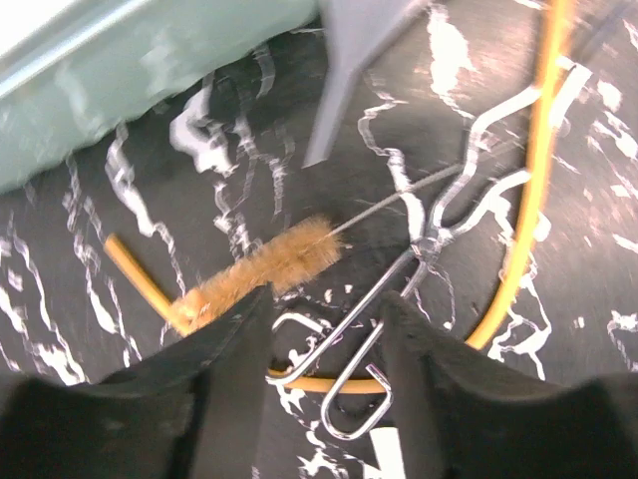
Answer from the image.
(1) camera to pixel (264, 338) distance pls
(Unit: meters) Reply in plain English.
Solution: Pixel (264, 338) sits 0.137 meters from the camera.
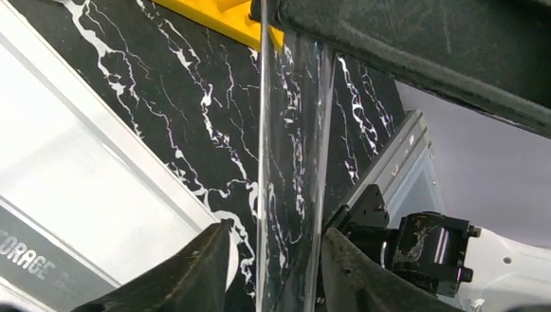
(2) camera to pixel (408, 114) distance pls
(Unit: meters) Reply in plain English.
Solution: Pixel (408, 114) sits 0.664 meters from the camera.
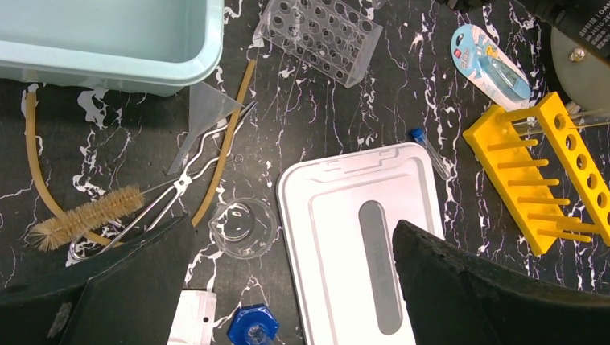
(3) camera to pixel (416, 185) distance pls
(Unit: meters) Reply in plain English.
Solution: Pixel (416, 185) sits 0.460 meters from the camera.
